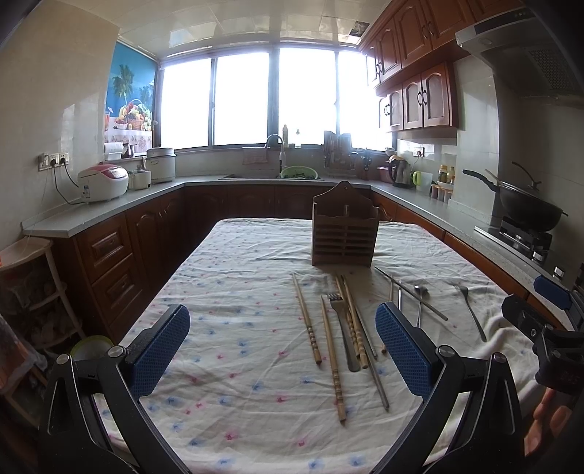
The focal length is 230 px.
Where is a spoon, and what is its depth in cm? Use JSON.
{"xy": [420, 290], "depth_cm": 38.3}
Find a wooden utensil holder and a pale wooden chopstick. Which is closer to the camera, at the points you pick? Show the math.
Wooden utensil holder: at (345, 219), depth: about 46.0 cm
Pale wooden chopstick: at (303, 305), depth: about 36.3 cm
Compare the depths: 36.3 < 46.0
Answer: pale wooden chopstick
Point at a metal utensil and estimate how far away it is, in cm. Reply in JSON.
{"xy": [463, 290], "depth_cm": 35.4}
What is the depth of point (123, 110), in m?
1.443
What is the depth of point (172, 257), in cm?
150.9
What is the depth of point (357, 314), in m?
0.340
